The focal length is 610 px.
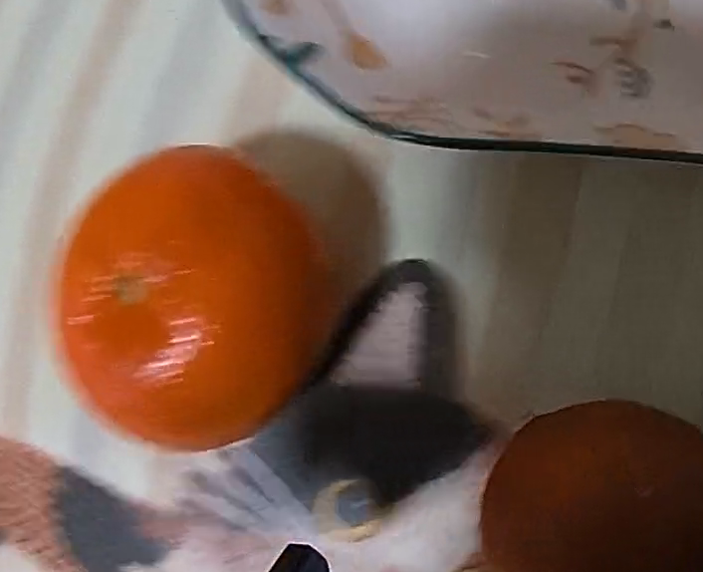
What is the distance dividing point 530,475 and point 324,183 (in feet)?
0.298

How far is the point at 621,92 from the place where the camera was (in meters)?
0.134

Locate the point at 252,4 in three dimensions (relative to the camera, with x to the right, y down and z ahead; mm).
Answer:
(-28, -68, 137)

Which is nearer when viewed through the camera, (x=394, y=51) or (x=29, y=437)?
(x=394, y=51)

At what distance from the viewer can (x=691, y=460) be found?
9.4cm

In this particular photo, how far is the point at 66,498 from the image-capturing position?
16.6 cm

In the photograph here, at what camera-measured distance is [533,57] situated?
5.58 inches

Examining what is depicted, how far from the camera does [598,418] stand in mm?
104

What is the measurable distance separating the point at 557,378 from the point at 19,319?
0.163 m

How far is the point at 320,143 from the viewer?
0.523 ft

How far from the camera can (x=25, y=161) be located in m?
0.183

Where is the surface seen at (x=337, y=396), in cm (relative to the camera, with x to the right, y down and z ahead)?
(-0.4, 2.7, 15.1)

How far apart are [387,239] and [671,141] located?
0.234 feet

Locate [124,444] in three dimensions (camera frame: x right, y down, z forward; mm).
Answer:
(-67, 41, 163)

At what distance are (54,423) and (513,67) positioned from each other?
6.36 inches

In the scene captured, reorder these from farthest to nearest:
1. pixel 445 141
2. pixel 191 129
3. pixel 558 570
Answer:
pixel 191 129
pixel 445 141
pixel 558 570

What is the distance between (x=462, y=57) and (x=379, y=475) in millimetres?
106

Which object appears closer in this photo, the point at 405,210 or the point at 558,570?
the point at 558,570

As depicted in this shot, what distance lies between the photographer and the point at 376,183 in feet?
0.508

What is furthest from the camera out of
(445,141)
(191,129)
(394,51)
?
(191,129)

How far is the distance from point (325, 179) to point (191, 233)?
0.053 meters

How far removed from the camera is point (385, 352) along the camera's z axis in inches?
5.88
